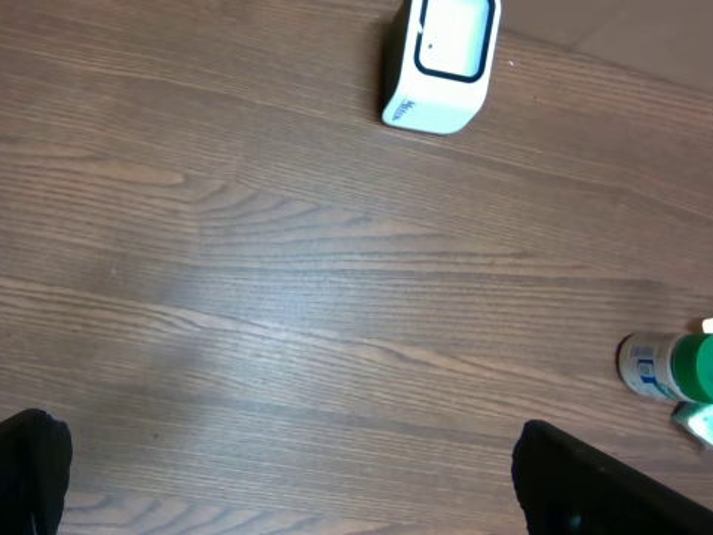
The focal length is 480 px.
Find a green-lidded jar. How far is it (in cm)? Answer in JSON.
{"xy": [678, 366], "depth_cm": 44.9}
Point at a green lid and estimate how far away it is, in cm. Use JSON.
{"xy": [710, 357], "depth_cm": 44.0}
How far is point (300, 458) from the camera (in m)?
0.43
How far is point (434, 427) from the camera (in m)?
0.46
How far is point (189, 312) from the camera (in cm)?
43.2
